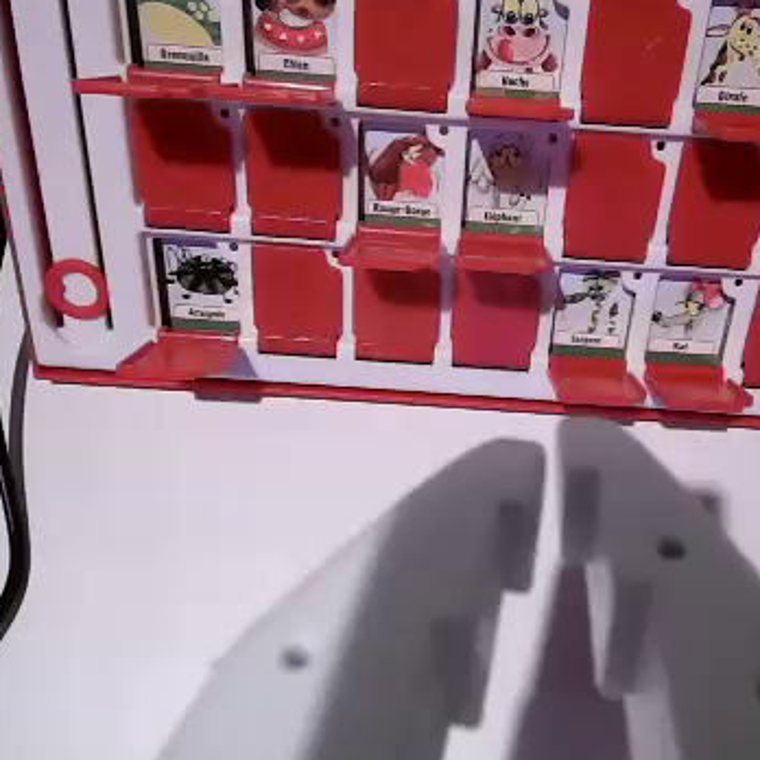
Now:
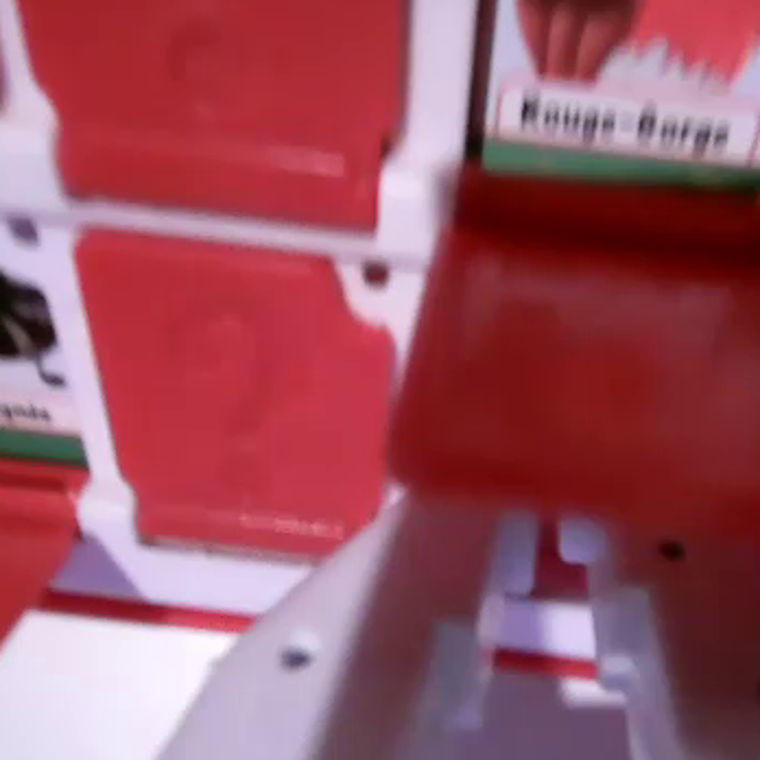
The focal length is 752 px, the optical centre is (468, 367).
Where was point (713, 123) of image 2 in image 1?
[425, 209]
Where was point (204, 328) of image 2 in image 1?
[286, 271]
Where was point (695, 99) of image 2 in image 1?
[418, 202]
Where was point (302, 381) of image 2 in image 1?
[315, 287]
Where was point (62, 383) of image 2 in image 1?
[231, 301]
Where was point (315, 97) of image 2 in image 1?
[319, 205]
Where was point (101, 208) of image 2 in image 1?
[260, 237]
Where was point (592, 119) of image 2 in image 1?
[393, 208]
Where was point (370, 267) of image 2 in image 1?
[334, 250]
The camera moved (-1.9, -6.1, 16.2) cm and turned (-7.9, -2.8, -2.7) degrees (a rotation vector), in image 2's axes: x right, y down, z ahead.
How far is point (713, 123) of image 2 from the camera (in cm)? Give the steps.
Match in image 1: (425, 209)
Lens distortion: small
With the camera's turn undone = (425, 209) rotated by (7.9, 2.8, 2.7) degrees = (471, 96)
Parallax in x = 471 - 713 = -242 px
Pixels from centre = 471 - 468 = 3 px
Depth = (focal length * move right - pixels from centre * move ahead) / parallax = (752 * (-1.9) - 3 * 16.2) / (-242) = (-1428.8 - 48.6) / (-242) = -1477.4 / (-242) = 6.1 cm
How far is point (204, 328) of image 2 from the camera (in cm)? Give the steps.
Match in image 1: (286, 271)
Lens distortion: small
With the camera's turn undone = (286, 271) rotated by (7.9, 2.8, 2.7) degrees = (327, 157)
Parallax in y = 157 - 328 = -171 px
Pixels from centre = 157 - 367 = -210 px
Depth = (focal length * move down - pixels from centre * move ahead) / parallax = (752 * (-6.1) - (-210) * 16.2) / (-171) = (-4587.2 - (-3402)) / (-171) = -1185.2 / (-171) = 6.9 cm
